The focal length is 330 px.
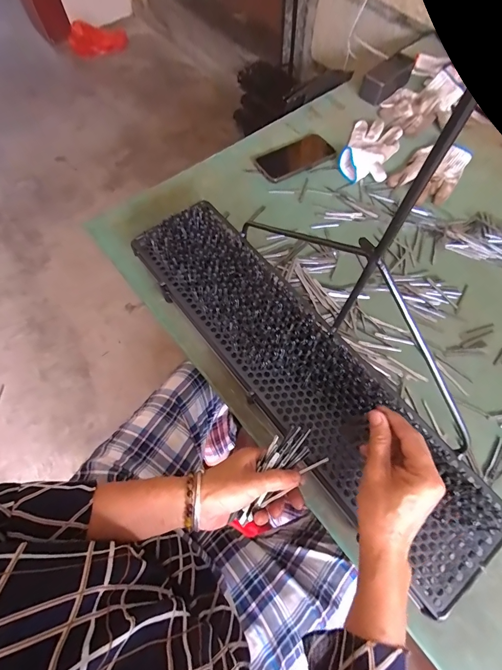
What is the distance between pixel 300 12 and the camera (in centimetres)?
120.6

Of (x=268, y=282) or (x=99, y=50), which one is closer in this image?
(x=268, y=282)

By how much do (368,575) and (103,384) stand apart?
101.9 cm

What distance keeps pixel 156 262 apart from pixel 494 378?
21.47 inches

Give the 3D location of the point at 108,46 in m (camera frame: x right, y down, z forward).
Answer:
(-0.830, -1.674, 1.932)

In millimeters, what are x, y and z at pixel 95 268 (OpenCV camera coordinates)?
(-593, -253, 1270)

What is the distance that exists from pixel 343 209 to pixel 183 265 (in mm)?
348

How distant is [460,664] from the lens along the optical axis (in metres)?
0.367

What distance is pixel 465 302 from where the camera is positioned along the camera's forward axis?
0.563 metres

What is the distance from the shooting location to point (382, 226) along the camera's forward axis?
625 millimetres

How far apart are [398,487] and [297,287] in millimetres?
347

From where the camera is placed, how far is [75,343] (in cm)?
116.0

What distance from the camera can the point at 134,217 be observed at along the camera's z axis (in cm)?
62.2

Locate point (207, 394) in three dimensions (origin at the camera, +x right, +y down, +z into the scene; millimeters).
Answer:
(-78, 107, 601)

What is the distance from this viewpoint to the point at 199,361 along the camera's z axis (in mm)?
501

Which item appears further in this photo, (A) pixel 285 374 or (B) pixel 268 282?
(B) pixel 268 282

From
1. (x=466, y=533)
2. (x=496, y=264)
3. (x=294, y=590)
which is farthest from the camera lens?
(x=496, y=264)

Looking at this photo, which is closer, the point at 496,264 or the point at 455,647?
the point at 455,647

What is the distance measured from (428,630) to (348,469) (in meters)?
0.207

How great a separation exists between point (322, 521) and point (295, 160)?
2.145ft

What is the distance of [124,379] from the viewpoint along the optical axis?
1.148 metres

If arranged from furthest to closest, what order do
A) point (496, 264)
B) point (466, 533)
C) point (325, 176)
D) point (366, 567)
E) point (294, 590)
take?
point (325, 176) > point (496, 264) > point (294, 590) > point (466, 533) > point (366, 567)

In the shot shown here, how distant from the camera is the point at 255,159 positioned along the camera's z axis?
0.687m
